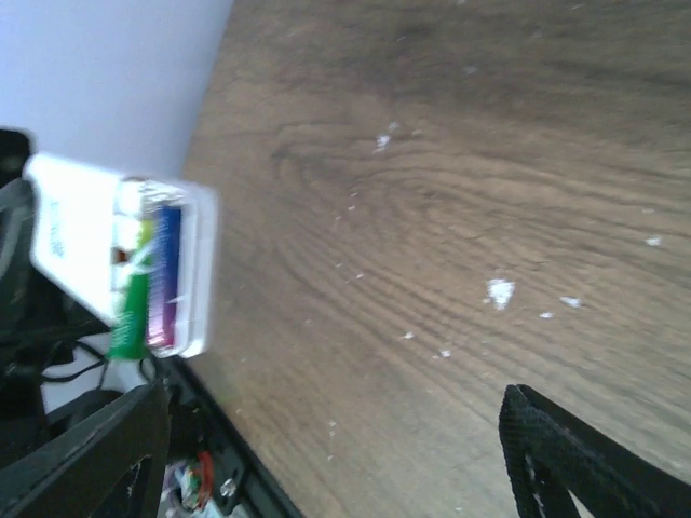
1. If a depth cutoff kept only the closer of the green battery near 127,339 and the small screw near 229,488, would the green battery near 127,339 be cut out?
A) no
B) yes
A) no
2. Suppose someone stood far beyond both objects, looking straight back toward the camera. Which would be nearer to them, the small screw near 229,488 or the purple-blue battery near 166,216?
A) the small screw
B) the purple-blue battery
A) the small screw
3. To drag a selection box from the center of the purple-blue battery near 166,216 to the center of the green battery near 127,339 in top-origin pixel coordinates, would the y displacement be negative or positive?
A) negative
B) positive
B) positive
4. After a vertical cut through the gripper's center, which piece, right or left, should I keep to hold on to the small screw near 229,488?
A) right
B) left
B) left
5. Does the left half of the photo contain less or more of the small screw near 229,488 than the right half?
A) more
B) less
A) more
